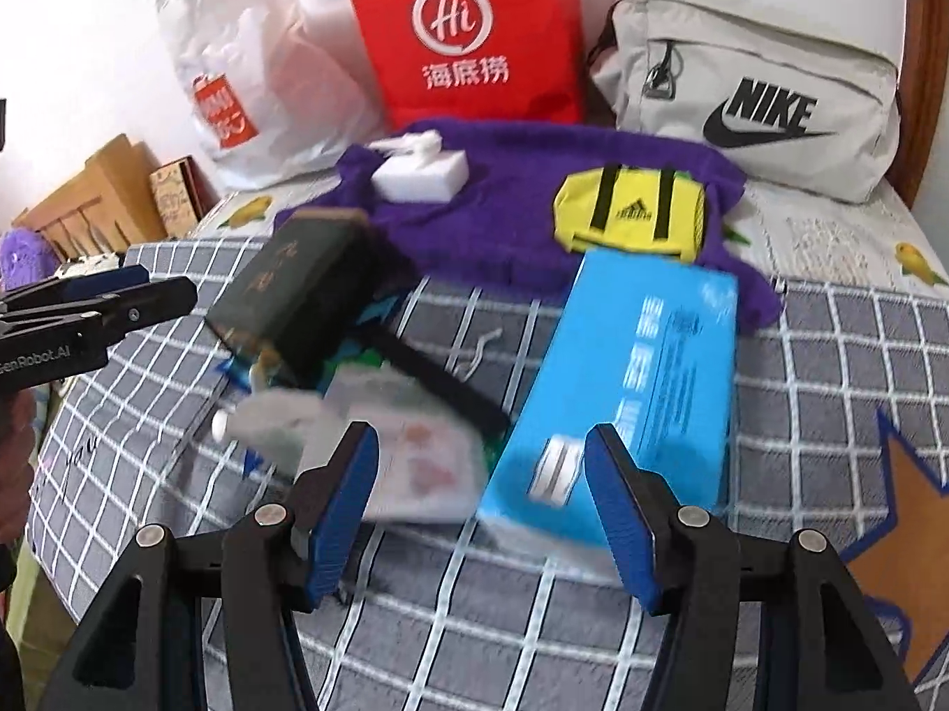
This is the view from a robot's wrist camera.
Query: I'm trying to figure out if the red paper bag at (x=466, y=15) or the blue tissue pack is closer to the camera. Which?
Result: The blue tissue pack
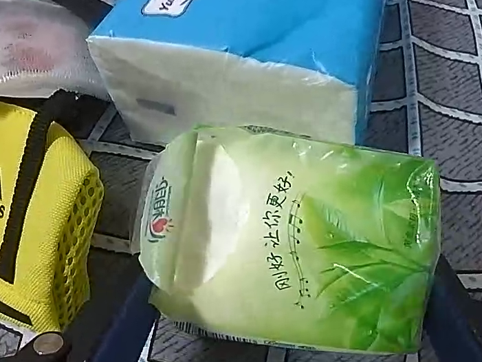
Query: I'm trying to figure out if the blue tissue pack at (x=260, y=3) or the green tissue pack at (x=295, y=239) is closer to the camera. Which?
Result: The green tissue pack
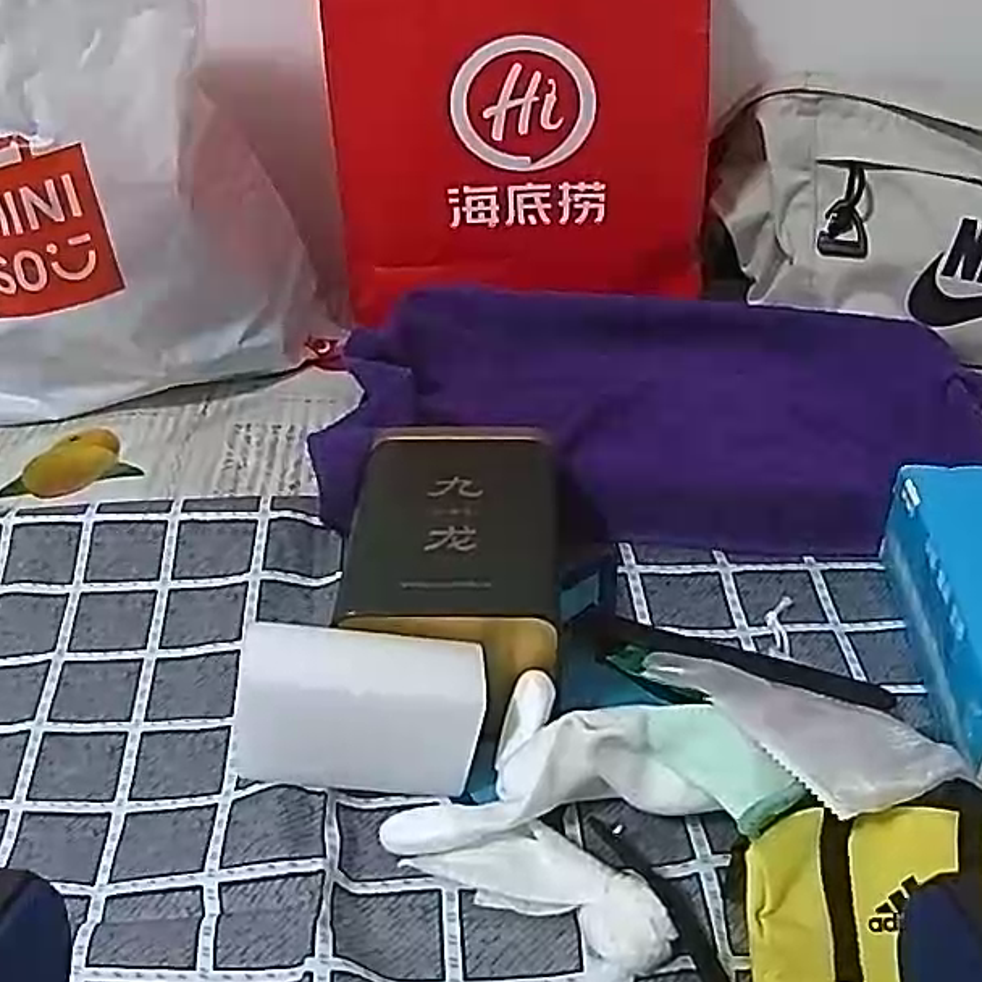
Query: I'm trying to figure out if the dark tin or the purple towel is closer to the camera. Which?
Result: The dark tin
